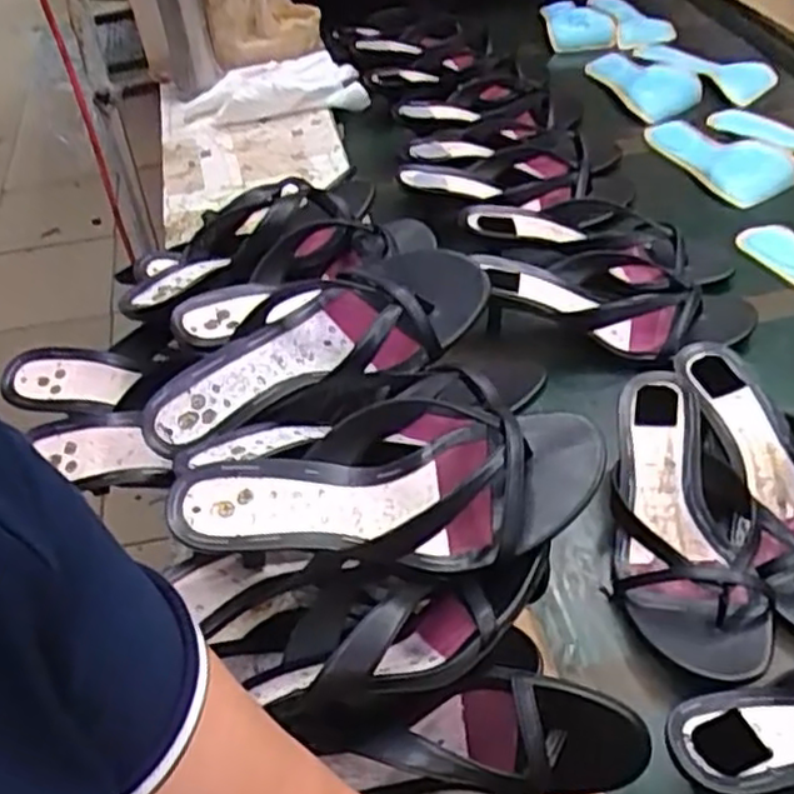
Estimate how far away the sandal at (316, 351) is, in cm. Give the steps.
Endpoints: (142, 422), (487, 279)
True span ≈ 24.7 cm
Apparent span = √((487 - 142)² + (422 - 279)²) = 373 px
Focal length ≈ 830 px
Depth = focal length · true span / apparent span = 830 · 24.7 / 373 = 55.0 cm
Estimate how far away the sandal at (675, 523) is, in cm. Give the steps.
Endpoints: (634, 377), (745, 683)
True span ≈ 22.7 cm
Apparent span = √((745 - 634)² + (683 - 377)²) = 326 px
Depth = focal length · true span / apparent span = 830 · 22.7 / 326 = 57.8 cm
